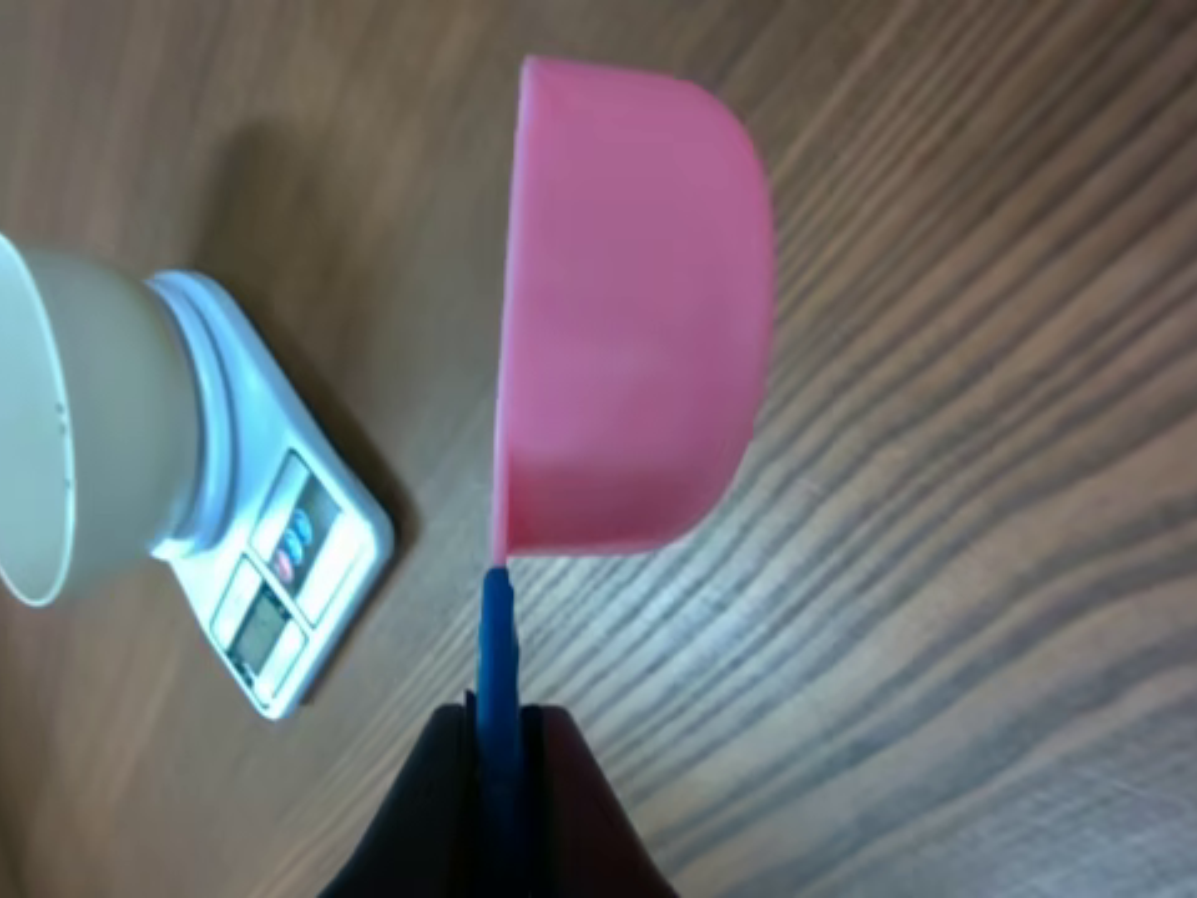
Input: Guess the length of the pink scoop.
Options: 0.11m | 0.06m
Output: 0.06m
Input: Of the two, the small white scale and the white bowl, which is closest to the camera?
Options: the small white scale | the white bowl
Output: the white bowl
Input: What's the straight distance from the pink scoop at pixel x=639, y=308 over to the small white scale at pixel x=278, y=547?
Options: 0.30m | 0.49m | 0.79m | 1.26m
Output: 0.30m
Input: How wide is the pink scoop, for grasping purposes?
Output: 0.03m
